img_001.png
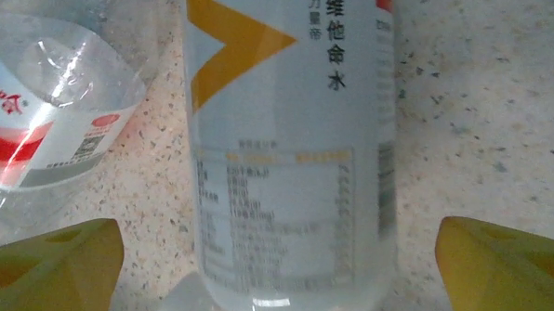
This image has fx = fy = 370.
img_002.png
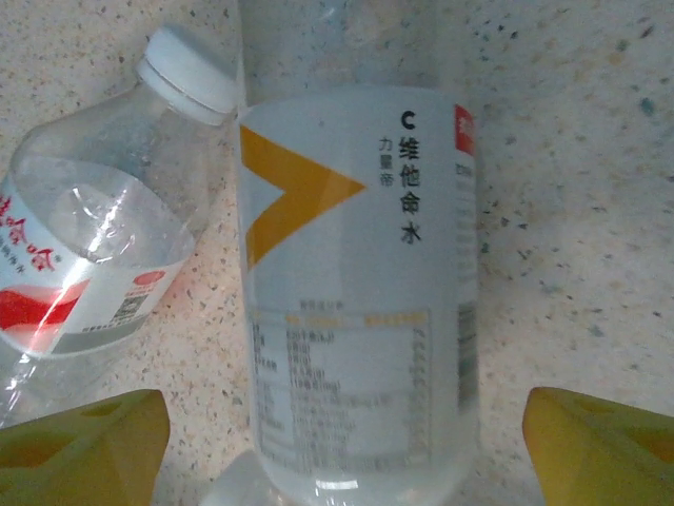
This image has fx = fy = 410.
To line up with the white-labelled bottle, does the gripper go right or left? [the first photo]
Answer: Left.
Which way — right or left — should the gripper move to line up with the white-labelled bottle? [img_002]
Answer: Left.
